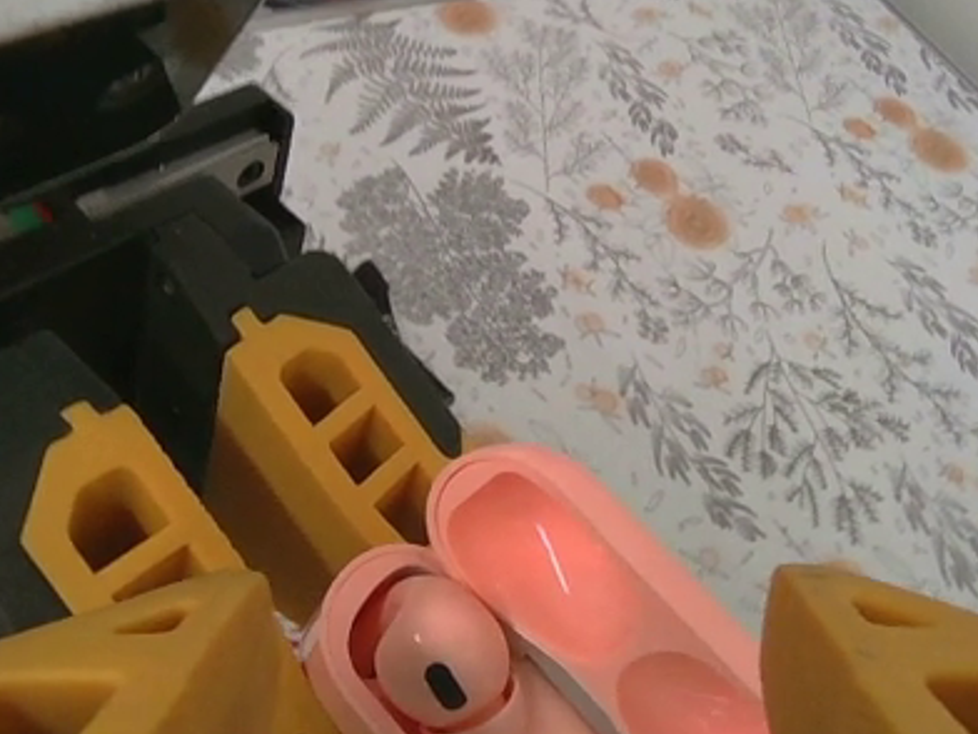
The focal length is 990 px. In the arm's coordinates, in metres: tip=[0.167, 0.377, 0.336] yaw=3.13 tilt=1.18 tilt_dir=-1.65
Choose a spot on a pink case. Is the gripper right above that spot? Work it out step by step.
Pink case: pixel (575, 575)
Spot straight below the gripper: (483, 705)
Error right in the picture: about 0.011 m
Error up in the picture: about 0.015 m
Picture right, in the arm's axes = (cos(yaw), sin(yaw)) = (cos(3.13), sin(3.13)) = (-1.000, 0.012)
Picture up, in the arm's axes = (-sin(yaw), cos(yaw)) = (-0.012, -1.000)
Move = error right * picture right + error up * picture up = 0.011 * (-1.000, 0.012) + 0.015 * (-0.012, -1.000) = (-0.011, -0.015) m
Goal = tip + move = (0.167, 0.377) + (-0.011, -0.015) = (0.156, 0.362) m
Length of the move = sqrt((-0.011)^2 + (-0.015)^2) = 0.019 m
Lined up (within 0.02 m)? 0.019 < 0.02, so yes
